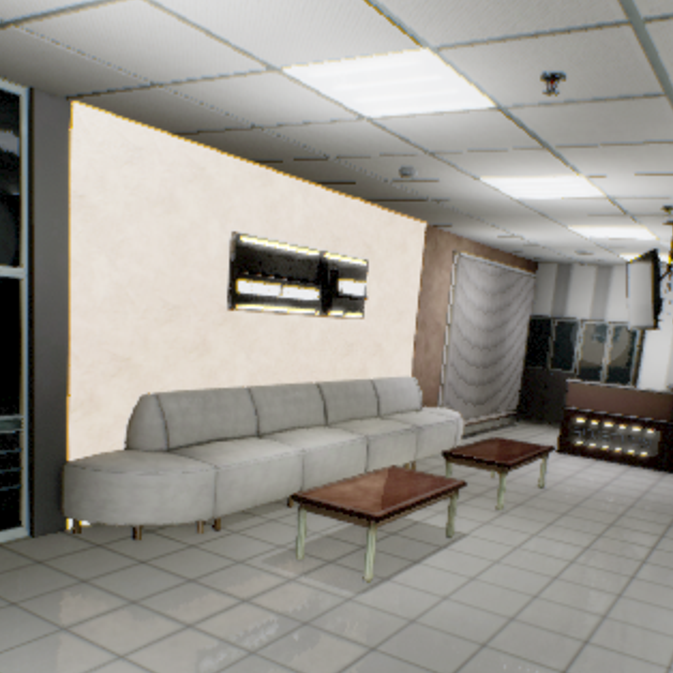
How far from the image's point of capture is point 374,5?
3.33 meters

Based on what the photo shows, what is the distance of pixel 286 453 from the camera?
6.46m

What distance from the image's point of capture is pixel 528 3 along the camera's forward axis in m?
3.11

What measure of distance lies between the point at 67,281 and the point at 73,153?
37.5 inches

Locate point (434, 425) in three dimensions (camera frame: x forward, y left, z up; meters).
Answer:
(9.07, -1.32, -1.23)

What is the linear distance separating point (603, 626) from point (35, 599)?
3733mm

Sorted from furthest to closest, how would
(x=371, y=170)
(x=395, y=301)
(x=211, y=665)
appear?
(x=395, y=301)
(x=371, y=170)
(x=211, y=665)

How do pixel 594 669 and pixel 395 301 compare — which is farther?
pixel 395 301

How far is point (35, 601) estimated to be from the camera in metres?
4.19

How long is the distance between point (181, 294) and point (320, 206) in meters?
2.33

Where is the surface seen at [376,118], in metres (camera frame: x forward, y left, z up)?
(5.11, -0.29, 1.48)

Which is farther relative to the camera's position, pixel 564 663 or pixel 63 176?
pixel 63 176

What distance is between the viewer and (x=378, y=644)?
3.89 m

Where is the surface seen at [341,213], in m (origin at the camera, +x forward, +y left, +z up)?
(8.48, -0.08, 1.40)

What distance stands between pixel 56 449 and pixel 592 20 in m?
4.61

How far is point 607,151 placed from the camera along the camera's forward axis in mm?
5297

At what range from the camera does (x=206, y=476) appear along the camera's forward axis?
560cm

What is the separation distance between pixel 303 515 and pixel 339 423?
3.12 metres

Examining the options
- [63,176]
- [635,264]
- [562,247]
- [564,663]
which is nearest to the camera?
[564,663]

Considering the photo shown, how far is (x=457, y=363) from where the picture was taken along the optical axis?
11366 millimetres

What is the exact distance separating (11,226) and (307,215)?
11.3 ft

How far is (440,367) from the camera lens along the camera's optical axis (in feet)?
36.6

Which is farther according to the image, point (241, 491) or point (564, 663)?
point (241, 491)
